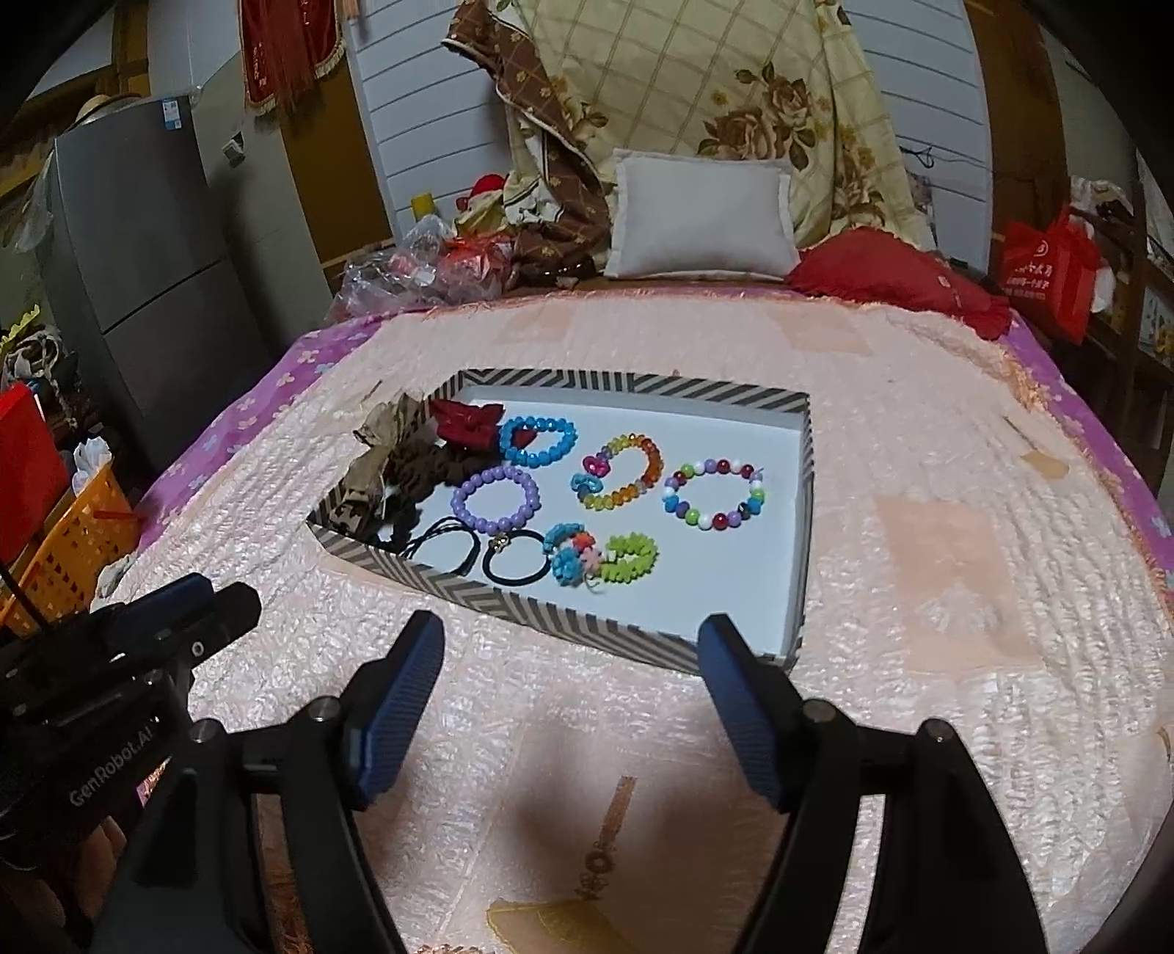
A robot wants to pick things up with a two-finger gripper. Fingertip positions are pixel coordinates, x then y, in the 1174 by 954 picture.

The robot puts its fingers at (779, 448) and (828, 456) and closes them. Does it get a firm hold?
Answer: No

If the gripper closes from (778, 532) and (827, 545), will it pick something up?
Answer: Yes

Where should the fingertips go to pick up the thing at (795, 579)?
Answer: [[782, 539], [822, 546]]

